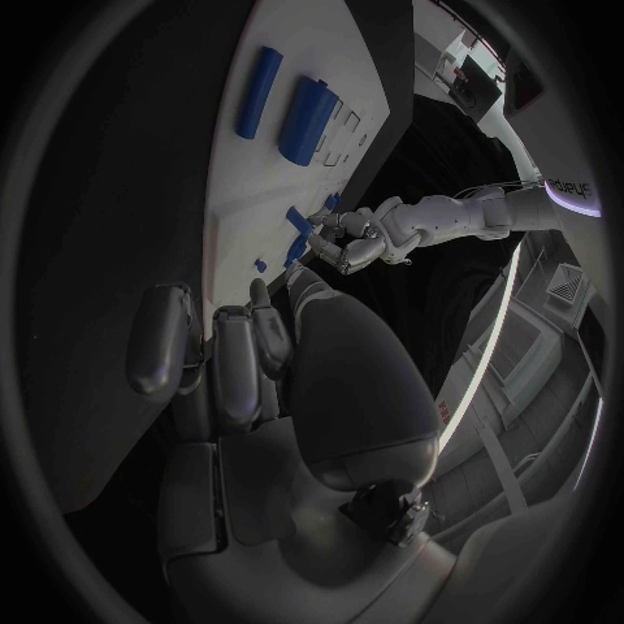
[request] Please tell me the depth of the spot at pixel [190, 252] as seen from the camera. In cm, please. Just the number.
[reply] 13.3
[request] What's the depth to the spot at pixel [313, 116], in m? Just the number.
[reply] 0.102
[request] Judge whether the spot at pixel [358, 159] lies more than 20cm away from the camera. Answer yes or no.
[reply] yes
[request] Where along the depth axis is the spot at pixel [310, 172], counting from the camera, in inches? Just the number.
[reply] 8.3
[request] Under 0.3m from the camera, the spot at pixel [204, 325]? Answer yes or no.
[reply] yes
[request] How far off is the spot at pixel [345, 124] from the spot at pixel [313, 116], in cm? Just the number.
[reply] 8.8
